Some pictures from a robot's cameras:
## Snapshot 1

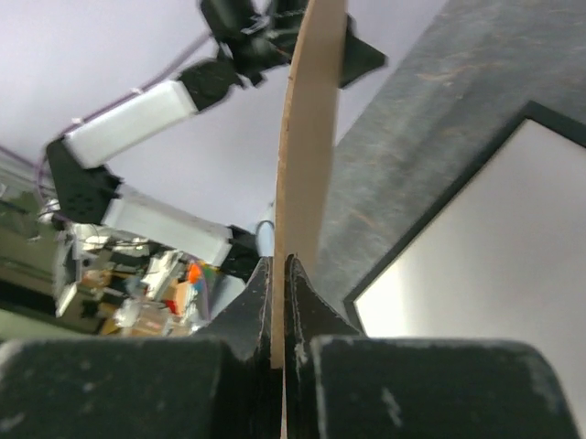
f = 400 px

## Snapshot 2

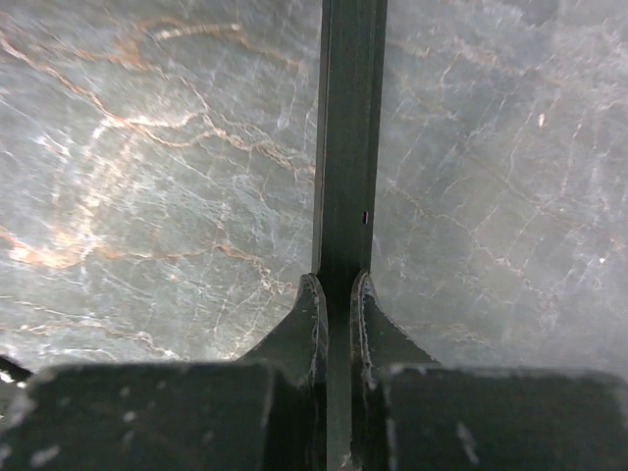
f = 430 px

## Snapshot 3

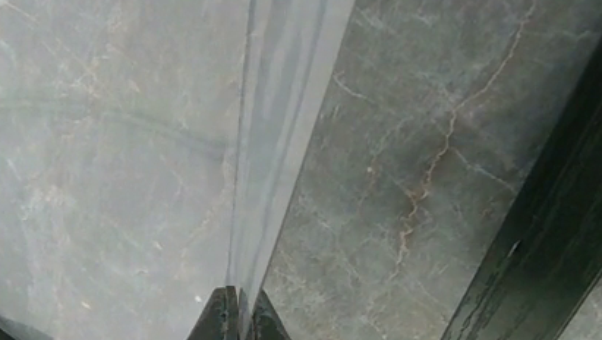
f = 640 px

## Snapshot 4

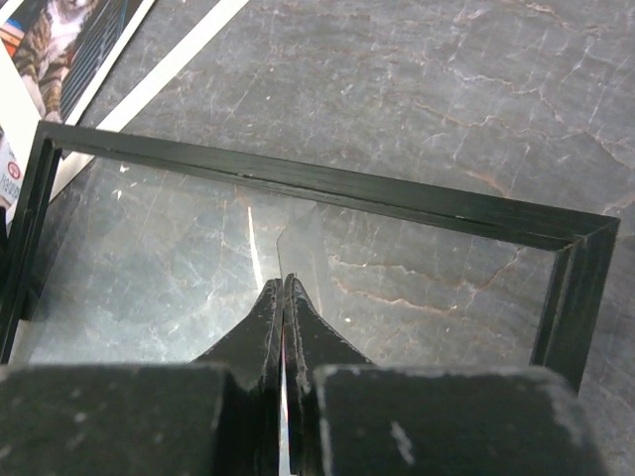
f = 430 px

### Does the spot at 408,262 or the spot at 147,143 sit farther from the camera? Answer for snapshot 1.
The farther one is the spot at 147,143.

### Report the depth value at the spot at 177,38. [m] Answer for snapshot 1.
The camera is 0.758m from the spot at 177,38.

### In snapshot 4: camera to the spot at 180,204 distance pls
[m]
Approximately 0.362m.

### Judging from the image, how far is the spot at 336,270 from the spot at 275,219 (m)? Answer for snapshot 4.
Best guess: 0.063m.

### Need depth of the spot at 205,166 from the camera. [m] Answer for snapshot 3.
I'd estimate 0.194m.

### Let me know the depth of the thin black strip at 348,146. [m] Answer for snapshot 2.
Depth: 0.140m.

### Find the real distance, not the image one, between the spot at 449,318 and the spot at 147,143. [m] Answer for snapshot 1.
About 0.723m.

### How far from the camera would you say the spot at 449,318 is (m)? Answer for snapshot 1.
0.416m or so.

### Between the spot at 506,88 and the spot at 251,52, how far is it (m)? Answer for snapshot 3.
Estimated: 0.067m.

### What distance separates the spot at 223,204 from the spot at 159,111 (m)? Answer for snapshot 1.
Just about 0.474m.

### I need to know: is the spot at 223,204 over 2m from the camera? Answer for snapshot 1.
no

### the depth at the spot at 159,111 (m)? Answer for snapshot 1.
I'd say 0.534m.

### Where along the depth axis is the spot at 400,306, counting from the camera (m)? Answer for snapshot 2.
Around 0.200m.

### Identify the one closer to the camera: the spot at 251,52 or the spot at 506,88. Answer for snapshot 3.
The spot at 506,88 is closer to the camera.

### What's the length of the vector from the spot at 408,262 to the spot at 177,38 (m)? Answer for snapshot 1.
Around 0.605m.

